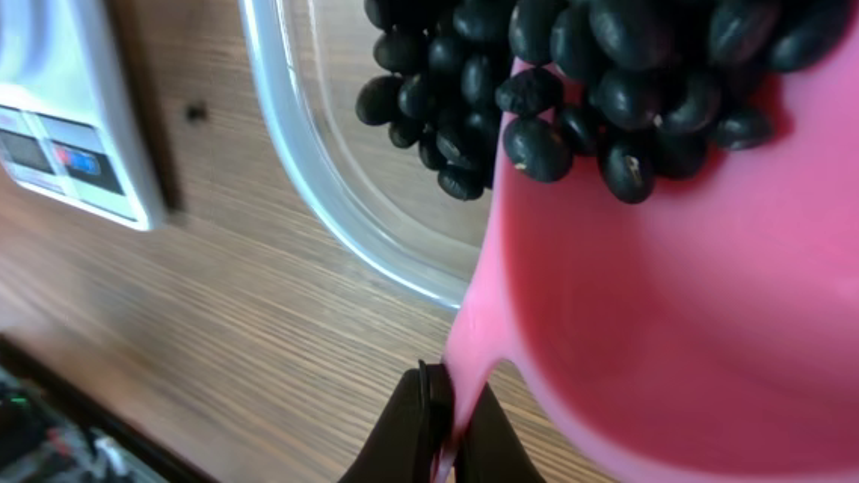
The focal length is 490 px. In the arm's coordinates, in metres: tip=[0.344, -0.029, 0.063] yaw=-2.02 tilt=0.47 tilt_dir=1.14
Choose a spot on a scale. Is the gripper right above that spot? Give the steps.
Scale: pixel (50, 107)
Where the gripper would land: (556, 229)
Error right in the image ≈ -0.260 m
Error up in the image ≈ 0.014 m
Image right, in the arm's axes = (cos(yaw), sin(yaw)) = (cos(-2.02), sin(-2.02)) = (-0.434, -0.901)
Image up, in the arm's axes = (-sin(yaw), cos(yaw)) = (0.901, -0.434)
Move = error right · image right + error up · image up = -0.260 · (-0.434, -0.901) + 0.014 · (0.901, -0.434) = (0.125, 0.228) m
Target = tip + move = (0.344, -0.029) + (0.125, 0.228) = (0.469, 0.199) m
Distance to move = √(0.125² + 0.228²) = 0.260 m
Lined up (within 0.02 m)? 0.260 ≥ 0.02, so no
